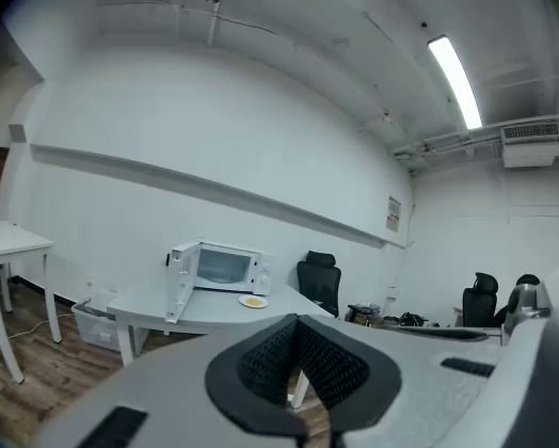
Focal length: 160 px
**I'd like the distance from the camera to the microwave located at (224, 267). Use a full sentence.**
The distance between the lens and the microwave located at (224, 267) is 1.08 meters.

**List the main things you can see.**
Microwave, plate, tables, office chairs, plastic bin, ceiling light, gripper

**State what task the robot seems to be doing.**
Possibly putting food in a microwave

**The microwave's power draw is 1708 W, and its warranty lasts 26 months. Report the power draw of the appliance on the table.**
The microwave's power draw is 1708 W.

**point (379, 252) further from lens than point (313, 213)**
Yes

**how far away is point (153, 222) from the camera in this shot
Tell me briefly.**
Point (153, 222) has a depth from the camera of 1.24 meters.

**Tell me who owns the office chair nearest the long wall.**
Can't tell from the photo

